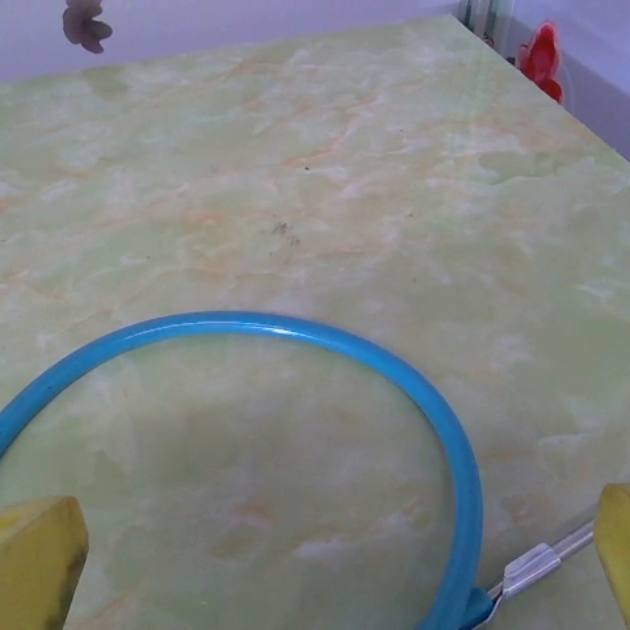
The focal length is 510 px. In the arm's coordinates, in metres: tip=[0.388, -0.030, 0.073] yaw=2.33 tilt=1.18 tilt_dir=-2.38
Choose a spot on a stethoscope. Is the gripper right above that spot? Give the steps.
Stethoscope: at (463, 607)
Spot straight below the gripper: (346, 604)
Error right in the picture ≈ 0.030 m
Error up in the picture ≈ -0.003 m
Picture right, in the arm's axes = (cos(yaw), sin(yaw)) = (cos(2.33), sin(2.33)) = (-0.688, 0.725)
Picture up, in the arm's axes = (-sin(yaw), cos(yaw)) = (-0.725, -0.688)
Move = error right × picture right + error up × picture up = 0.030 × (-0.688, 0.725) + (-0.003) × (-0.725, -0.688) = (-0.018, 0.024) m
New position = tip + move = (0.388, -0.030) + (-0.018, 0.024) = (0.370, -0.006) m
Distance to move = √((-0.018)² + 0.024²) = 0.030 m
Lined up (within 0.02 m)? 0.030 ≥ 0.02, so no
